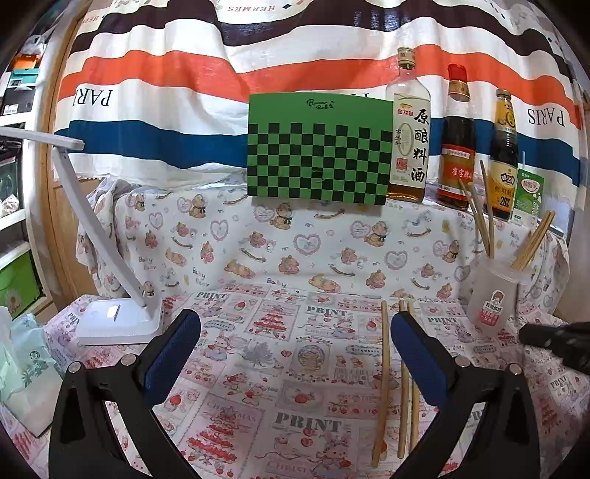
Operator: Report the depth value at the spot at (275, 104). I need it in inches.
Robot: I'd estimate 9.0 inches.
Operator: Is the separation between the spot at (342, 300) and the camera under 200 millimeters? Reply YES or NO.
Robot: NO
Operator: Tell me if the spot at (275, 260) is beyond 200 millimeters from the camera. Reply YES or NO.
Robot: YES
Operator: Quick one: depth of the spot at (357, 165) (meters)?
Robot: Roughly 0.246 meters.
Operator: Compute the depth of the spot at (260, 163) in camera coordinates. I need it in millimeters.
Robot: The depth is 260 millimeters.
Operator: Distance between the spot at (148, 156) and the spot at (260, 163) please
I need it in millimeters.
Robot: Straight line: 196 millimeters.
